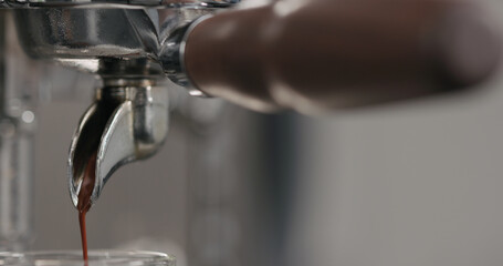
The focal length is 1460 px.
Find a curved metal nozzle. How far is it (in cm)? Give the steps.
Location: (117, 131)
Opposite edges: (70, 193), (156, 88)
Span in the image = √((156 − 70)² + (193 − 88)²) = 136 px
Actual span ≈ 4.4 cm
Depth = focal length × actual span / span in the image = 1460 × 4.4 / 136 = 47.2 cm
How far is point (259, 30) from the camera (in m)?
0.381
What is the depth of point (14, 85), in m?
0.625
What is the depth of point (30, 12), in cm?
46.5
